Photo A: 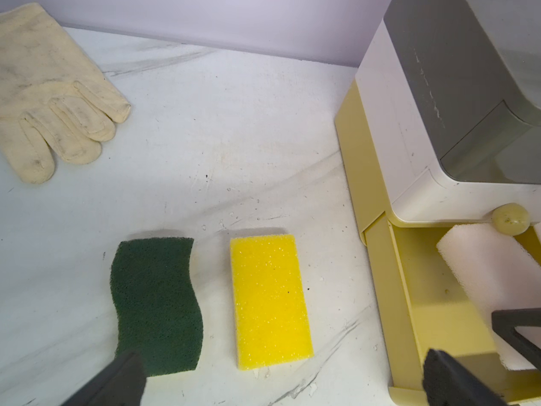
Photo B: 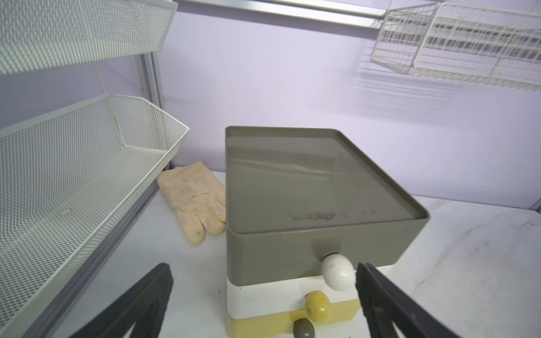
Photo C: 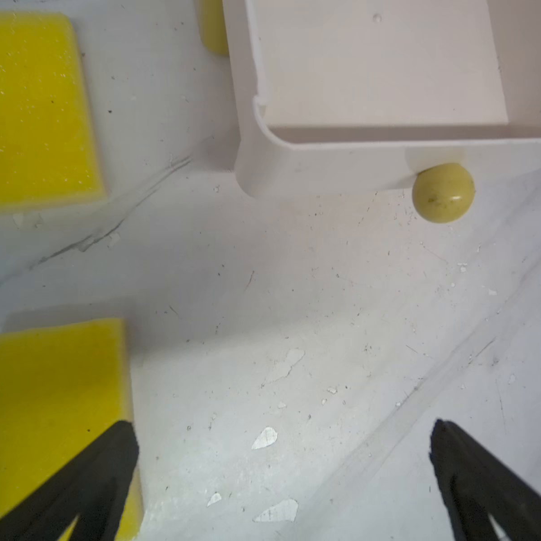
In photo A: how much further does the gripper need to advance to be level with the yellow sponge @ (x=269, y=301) 145 mm ahead.
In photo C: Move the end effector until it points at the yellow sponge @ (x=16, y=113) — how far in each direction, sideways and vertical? Move the gripper 162 mm left and 82 mm up.
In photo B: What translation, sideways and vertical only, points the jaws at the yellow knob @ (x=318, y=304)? Slide 56 mm right and 130 mm down.
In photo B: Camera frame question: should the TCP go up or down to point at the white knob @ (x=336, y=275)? The answer is down.
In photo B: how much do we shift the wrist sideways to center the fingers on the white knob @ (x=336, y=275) Roughly 62 mm right for the white knob @ (x=336, y=275).
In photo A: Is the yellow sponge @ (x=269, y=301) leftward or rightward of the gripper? Pretty sure it's left.
